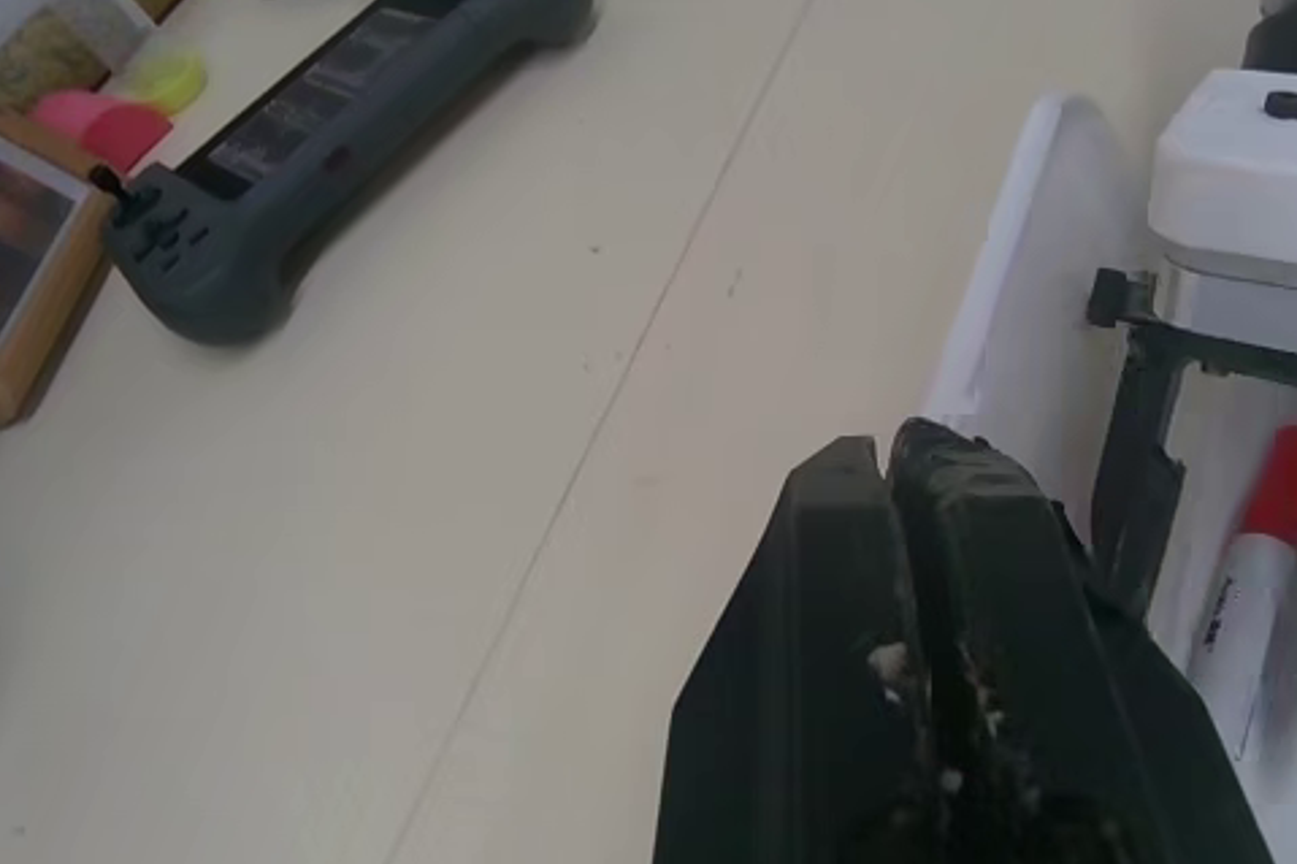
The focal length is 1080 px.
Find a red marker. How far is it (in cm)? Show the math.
Pixel: (1225, 667)
Endpoints: (1217, 579), (1282, 596)
Size in pixels = sqrt((1282 - 1217)^2 + (596 - 579)^2) = 67 px
True size: about 1.4 cm
Distance = focal length * true size / size in pixels = 1080 * 1.4 / 67 = 22.6 cm
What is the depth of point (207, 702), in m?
0.311
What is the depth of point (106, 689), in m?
0.324
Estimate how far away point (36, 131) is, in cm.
46.2
